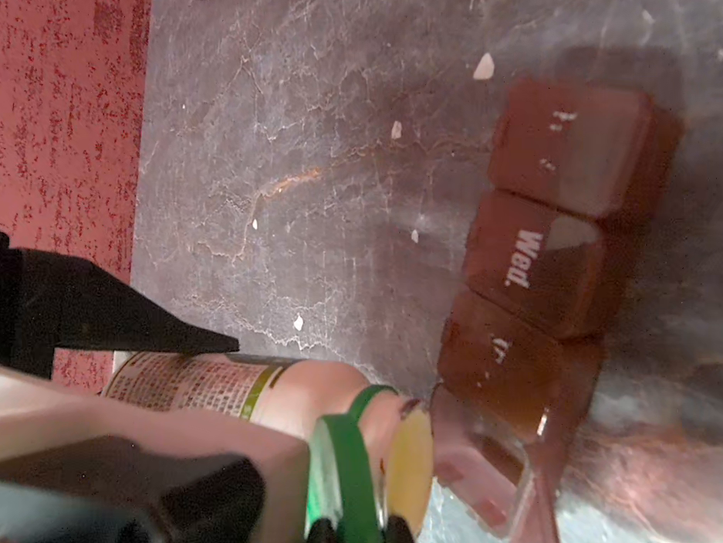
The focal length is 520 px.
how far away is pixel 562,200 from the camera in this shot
129 mm.
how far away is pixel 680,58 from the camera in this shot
128 mm.
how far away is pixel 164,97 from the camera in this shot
510 mm.
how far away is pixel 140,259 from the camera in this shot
581 mm.
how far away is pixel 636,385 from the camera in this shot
137 mm.
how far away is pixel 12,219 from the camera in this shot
590 mm.
